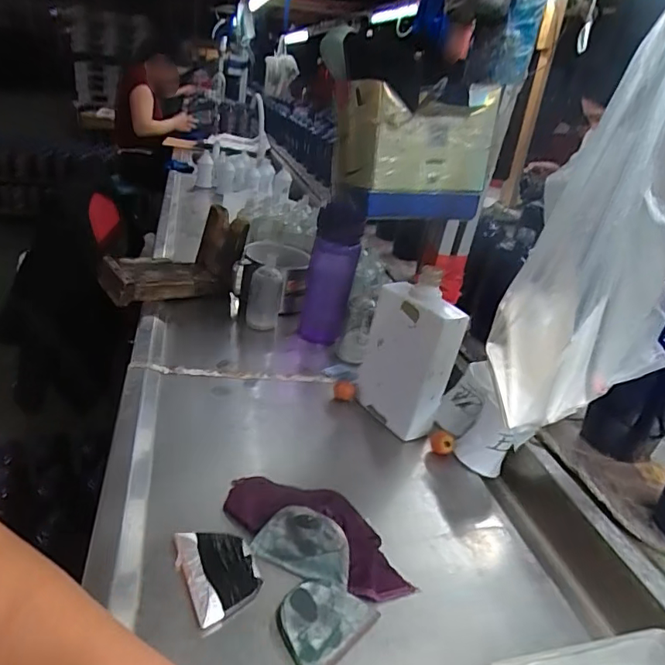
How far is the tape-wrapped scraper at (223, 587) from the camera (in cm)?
42.5
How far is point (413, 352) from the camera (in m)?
0.614
